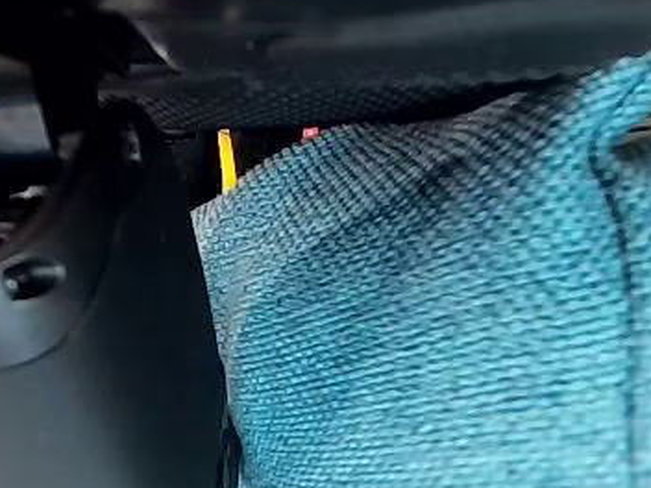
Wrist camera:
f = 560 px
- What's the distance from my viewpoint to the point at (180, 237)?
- Around 69 mm.
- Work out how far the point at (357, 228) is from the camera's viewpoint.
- Around 82 mm.
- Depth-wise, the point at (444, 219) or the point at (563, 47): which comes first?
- It's the point at (563, 47).
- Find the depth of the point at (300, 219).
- It's 85 mm away.
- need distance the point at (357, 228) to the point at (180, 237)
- Around 26 mm, point to point.
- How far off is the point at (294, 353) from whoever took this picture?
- Roughly 88 mm.
